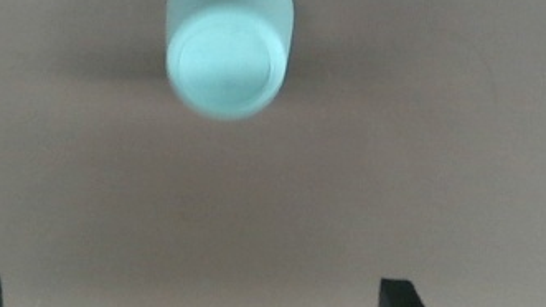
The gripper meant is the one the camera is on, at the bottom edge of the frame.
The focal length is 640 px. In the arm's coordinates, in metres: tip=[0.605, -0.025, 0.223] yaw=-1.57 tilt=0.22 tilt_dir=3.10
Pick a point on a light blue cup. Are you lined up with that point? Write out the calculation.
Light blue cup: at (230, 5)
Spot straight below the gripper: (216, 90)
Error right in the image: about 0.007 m
Error up in the image: about 0.035 m
Image right, in the arm's axes = (cos(yaw), sin(yaw)) = (cos(-1.57), sin(-1.57)) = (0.001, -1.000)
Image up, in the arm's axes = (-sin(yaw), cos(yaw)) = (1.000, 0.001)
Move = error right * image right + error up * image up = 0.007 * (0.001, -1.000) + 0.035 * (1.000, 0.001) = (0.035, -0.007) m
New position = tip + move = (0.605, -0.025) + (0.035, -0.007) = (0.640, -0.032) m
Length of the move = sqrt(0.035^2 + (-0.007)^2) = 0.036 m
Lined up (within 0.02 m)? 0.036 >= 0.02, so no
